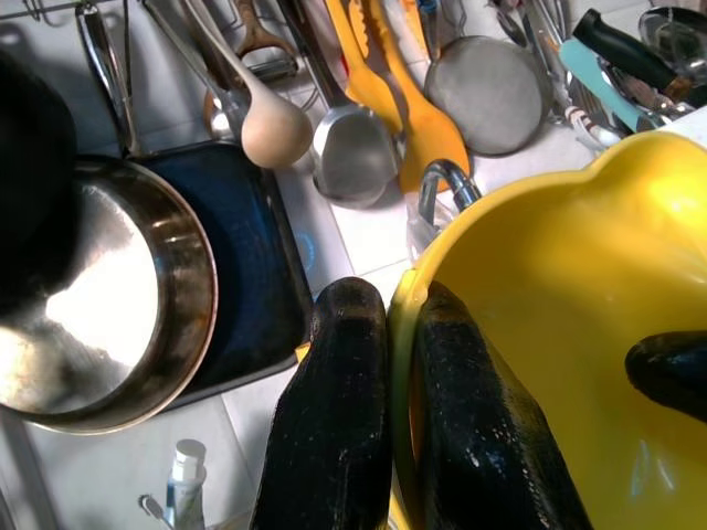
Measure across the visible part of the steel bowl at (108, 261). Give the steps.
Physical size ≈ 26.3 cm
Opposite edges: (108, 159), (108, 431)
Apparent size = 431 - 159 = 272 px
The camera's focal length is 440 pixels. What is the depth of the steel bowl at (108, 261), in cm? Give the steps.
Depth = focal length * physical size / apparent size = 440 * 26.3 / 272 = 42.5 cm
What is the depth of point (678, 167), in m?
0.133
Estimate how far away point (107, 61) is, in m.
0.456
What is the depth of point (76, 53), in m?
0.477
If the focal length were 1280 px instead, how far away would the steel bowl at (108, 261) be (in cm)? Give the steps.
Depth = focal length * physical size / apparent size = 1280 * 26.3 / 272 = 123.8 cm
